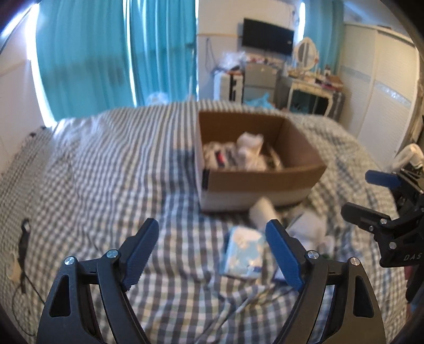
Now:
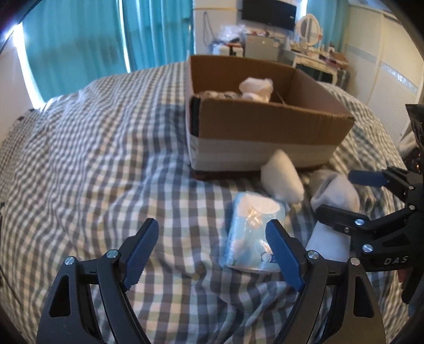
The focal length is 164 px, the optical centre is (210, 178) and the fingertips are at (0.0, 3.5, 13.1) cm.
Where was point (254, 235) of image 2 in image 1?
[242, 254]
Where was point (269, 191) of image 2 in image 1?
[254, 224]
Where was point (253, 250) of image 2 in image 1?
[241, 264]
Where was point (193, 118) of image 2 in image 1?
[204, 179]
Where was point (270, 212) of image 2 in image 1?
[254, 239]
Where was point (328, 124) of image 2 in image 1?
[301, 176]
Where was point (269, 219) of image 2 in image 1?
[253, 243]
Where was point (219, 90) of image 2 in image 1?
[221, 141]
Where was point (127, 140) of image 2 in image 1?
[148, 180]
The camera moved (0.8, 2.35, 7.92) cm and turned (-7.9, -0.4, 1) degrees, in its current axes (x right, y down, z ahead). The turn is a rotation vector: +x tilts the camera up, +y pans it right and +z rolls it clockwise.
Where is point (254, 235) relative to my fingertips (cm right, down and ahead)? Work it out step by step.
Match in image 1: (242, 254)
Lens distortion: too large to triangulate
Estimated depth ≈ 13.1 cm
Right of the camera ≈ 3.8 cm
Down from the camera ≈ 4.9 cm
From the fingertips = (right, down, depth) − fingertips = (3.8, 4.9, 13.1) − (0.0, 3.5, 13.1) = (3.8, 1.4, 0.0) cm
Is that point where the fingertips would close? maybe
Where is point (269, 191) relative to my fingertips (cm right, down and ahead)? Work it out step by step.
Match in image 1: (254, 224)
Lens distortion: small
Corrected for the turn = (254, 224) rotated by (7.9, 0.4, -1) degrees = (255, 200)
Disparity in x = 255 − 269 = -14 px
Pixels from centre = 255 − 210 = 45 px
Depth = (focal length × move right − pixels from centre × move ahead) / disparity = (164 × 0.8 − 45 × 7.92) / (-14) = (131.2 − 356.4) / (-14) = -225.2 / (-14) = 16.1 cm
Right of the camera ≈ 6.1 cm
Down from the camera ≈ 1.4 cm
From the fingertips = (right, down, depth) − fingertips = (6.1, 1.4, 16.1) − (0.0, 3.5, 13.1) = (6.1, -2.1, 3.0) cm
Is that point where the fingertips would close? no
